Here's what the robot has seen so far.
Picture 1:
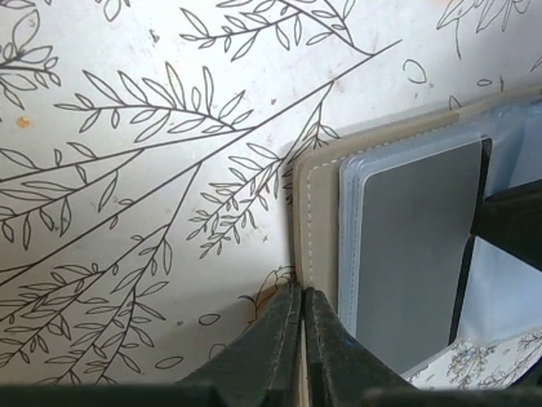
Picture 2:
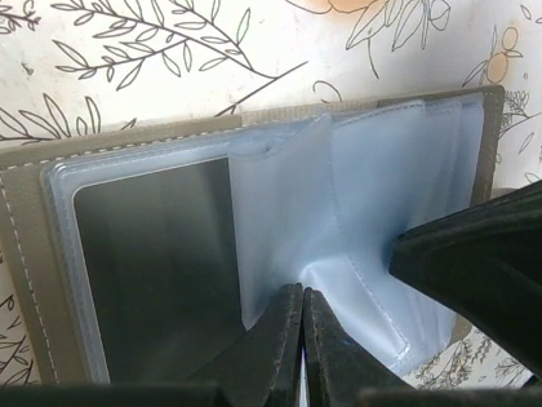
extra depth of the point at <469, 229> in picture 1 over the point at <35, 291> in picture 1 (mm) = 58
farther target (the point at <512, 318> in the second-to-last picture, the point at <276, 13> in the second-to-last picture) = point at <512, 318> in the second-to-last picture
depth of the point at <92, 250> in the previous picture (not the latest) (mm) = 114
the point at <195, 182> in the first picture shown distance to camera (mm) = 121
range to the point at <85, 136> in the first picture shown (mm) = 105
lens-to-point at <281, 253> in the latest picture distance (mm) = 147
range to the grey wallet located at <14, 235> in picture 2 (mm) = 114
